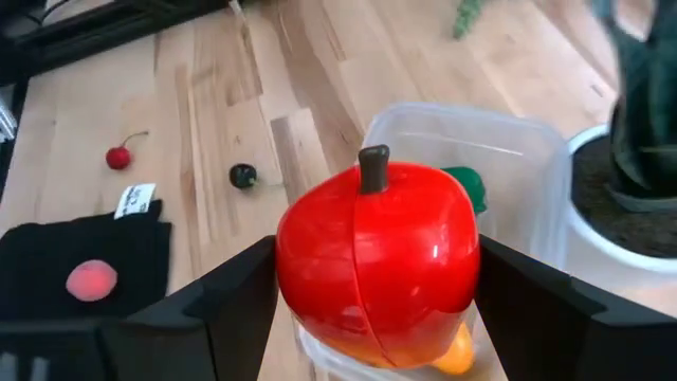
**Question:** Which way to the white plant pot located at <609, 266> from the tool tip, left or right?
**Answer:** right

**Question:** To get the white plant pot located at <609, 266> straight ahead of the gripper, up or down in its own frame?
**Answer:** down

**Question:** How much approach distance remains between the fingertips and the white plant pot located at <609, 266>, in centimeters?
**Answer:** 7.1 centimeters

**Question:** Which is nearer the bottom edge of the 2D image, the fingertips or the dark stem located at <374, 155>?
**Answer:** the fingertips

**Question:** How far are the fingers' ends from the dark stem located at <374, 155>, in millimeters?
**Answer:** 36 millimeters

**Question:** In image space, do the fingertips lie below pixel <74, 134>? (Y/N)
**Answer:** Y

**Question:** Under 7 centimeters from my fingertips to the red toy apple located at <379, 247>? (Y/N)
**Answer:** Y

